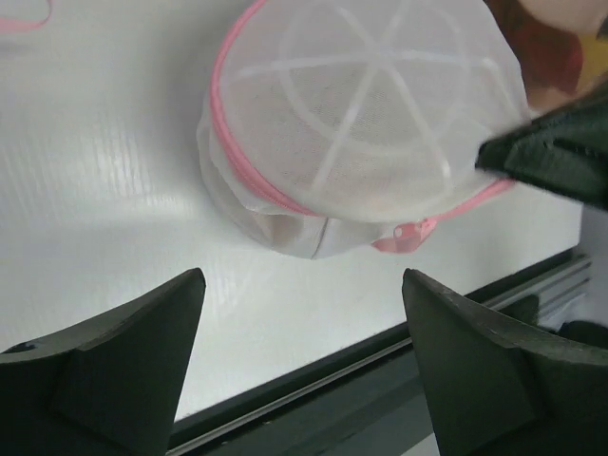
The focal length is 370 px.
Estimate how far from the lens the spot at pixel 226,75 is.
Looks like 6.8 in.
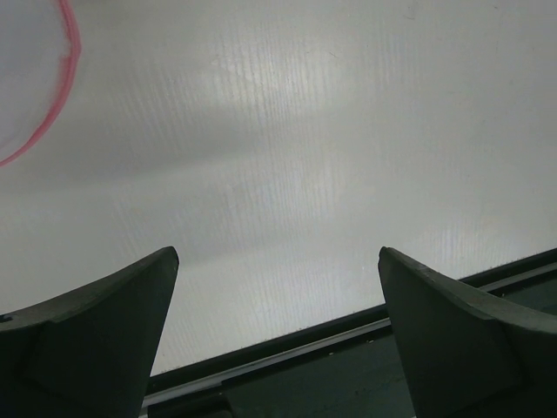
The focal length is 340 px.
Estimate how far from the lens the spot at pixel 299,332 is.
Looks like 11.7 in.
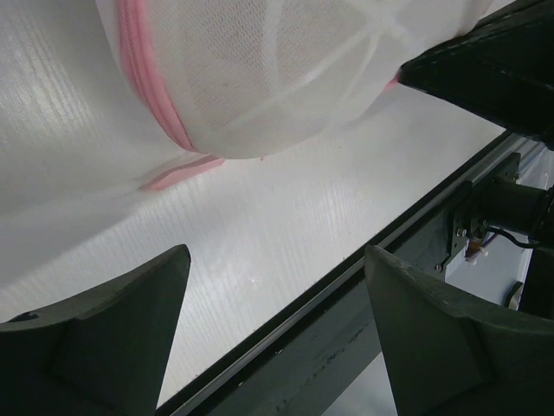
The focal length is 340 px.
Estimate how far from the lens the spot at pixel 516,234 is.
Looks like 18.0 in.
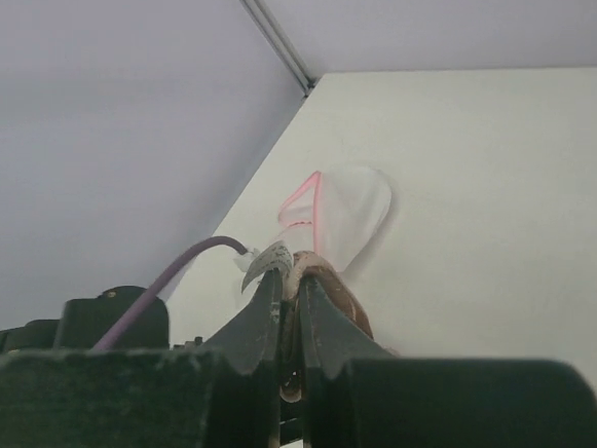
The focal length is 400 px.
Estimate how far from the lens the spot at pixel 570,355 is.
Looks like 15.1 in.
